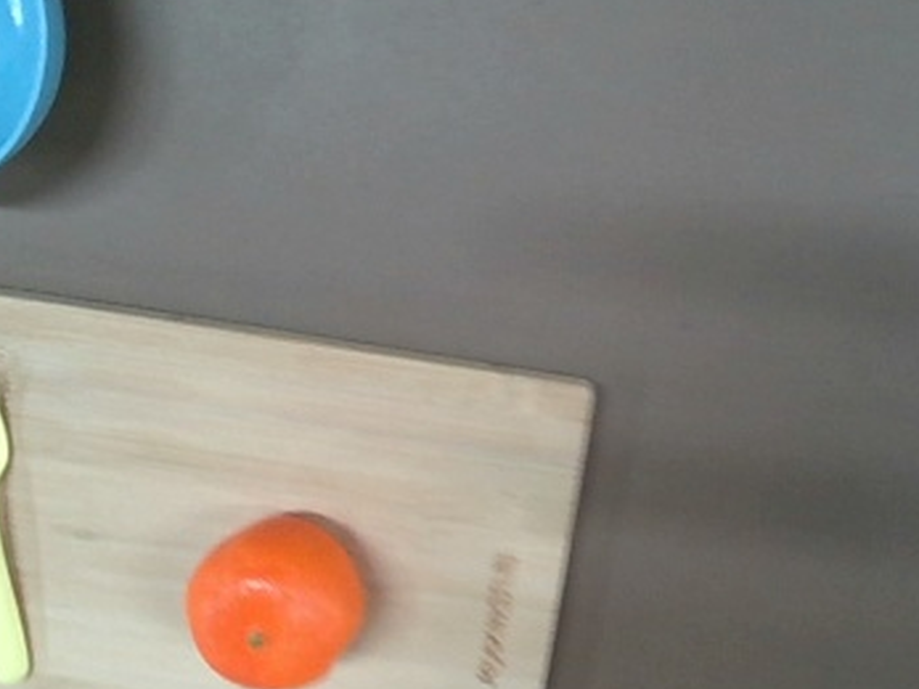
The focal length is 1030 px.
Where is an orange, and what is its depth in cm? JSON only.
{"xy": [279, 600], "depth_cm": 42.4}
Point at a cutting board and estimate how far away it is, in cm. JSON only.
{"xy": [160, 430], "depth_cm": 46.0}
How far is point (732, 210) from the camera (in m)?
0.434
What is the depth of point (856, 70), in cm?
41.6
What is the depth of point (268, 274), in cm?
44.9
